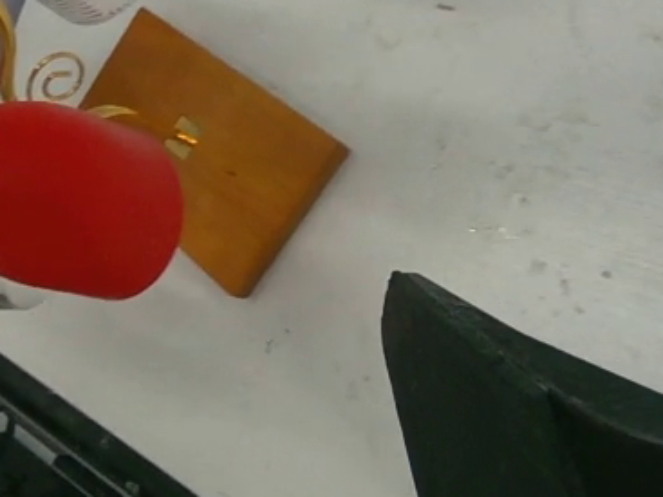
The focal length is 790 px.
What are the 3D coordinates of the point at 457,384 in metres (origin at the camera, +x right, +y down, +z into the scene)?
(0.017, 0.019, 0.118)

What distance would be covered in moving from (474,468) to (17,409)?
562 millimetres

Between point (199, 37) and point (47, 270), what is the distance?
32.3 cm

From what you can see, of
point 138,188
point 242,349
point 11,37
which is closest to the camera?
point 138,188

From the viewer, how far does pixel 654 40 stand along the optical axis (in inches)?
17.35

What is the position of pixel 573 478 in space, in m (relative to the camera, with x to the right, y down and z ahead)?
(0.024, 0.023, 0.087)

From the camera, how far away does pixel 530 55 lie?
18.41 inches

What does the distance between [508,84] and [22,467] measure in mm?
439

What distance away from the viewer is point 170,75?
55.6 centimetres

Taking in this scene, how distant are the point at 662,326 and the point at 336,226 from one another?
0.184 metres

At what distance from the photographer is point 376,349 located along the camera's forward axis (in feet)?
1.573

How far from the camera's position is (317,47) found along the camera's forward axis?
1.735ft

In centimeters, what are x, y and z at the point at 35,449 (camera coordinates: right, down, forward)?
(-22.6, 15.4, 58.1)

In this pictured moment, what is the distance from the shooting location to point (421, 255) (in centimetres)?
47.7

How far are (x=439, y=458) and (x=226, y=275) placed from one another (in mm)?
393

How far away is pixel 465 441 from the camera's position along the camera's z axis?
11.6cm

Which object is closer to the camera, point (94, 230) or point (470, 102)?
point (94, 230)

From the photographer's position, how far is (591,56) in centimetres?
45.3

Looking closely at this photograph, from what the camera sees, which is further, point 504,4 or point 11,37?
point 504,4

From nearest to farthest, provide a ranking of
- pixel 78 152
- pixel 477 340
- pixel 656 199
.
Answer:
1. pixel 477 340
2. pixel 78 152
3. pixel 656 199

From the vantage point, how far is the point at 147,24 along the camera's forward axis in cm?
57.7

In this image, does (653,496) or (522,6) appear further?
(522,6)

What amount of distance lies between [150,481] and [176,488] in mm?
22
